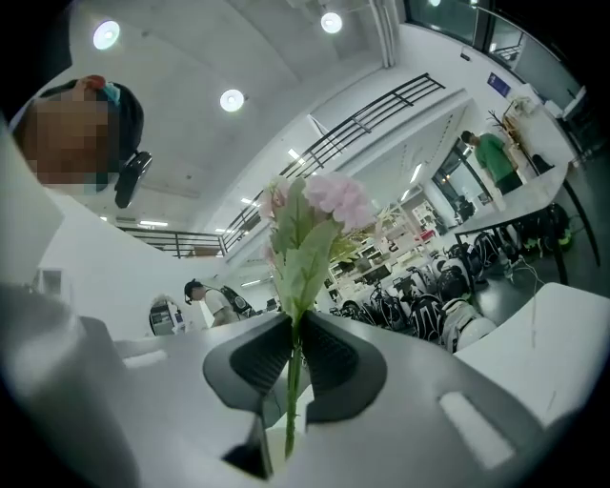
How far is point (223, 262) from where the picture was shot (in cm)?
388.3

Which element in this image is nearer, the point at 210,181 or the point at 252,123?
the point at 252,123

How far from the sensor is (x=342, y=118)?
268.7 cm

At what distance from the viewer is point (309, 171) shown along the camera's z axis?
3.194 metres

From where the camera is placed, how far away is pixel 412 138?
1946 millimetres

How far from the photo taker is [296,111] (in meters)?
2.998

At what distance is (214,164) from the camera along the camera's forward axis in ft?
12.279

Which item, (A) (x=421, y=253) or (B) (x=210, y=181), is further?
(B) (x=210, y=181)

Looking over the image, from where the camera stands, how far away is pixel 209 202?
15.581 feet

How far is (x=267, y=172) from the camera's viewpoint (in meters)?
5.247

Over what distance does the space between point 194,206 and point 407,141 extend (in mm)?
6657

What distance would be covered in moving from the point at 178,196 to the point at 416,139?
6.921m

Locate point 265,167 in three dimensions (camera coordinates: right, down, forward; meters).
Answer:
(-1.395, -2.760, 5.005)

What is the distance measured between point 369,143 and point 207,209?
18.546 feet

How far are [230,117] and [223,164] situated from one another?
1.444m

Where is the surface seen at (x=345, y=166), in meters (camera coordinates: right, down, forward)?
(0.790, -1.357, 2.408)

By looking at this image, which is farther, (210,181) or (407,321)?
(210,181)
